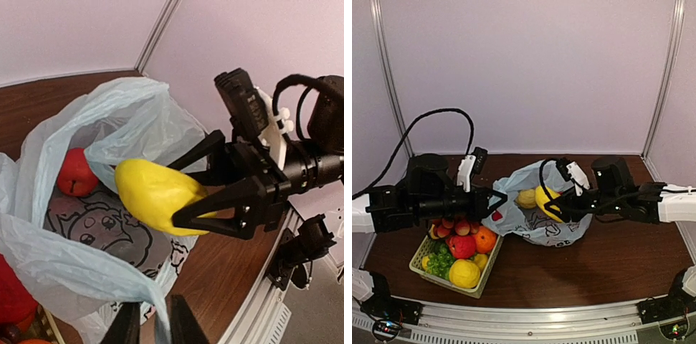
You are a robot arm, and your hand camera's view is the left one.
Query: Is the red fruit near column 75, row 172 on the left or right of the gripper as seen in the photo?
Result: Left.
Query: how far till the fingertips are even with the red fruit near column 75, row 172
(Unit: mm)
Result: About 265 millimeters.
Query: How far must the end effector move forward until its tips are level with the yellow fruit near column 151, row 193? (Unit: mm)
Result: About 111 millimeters.
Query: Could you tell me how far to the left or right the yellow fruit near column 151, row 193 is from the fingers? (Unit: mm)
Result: Left by 4 millimeters.
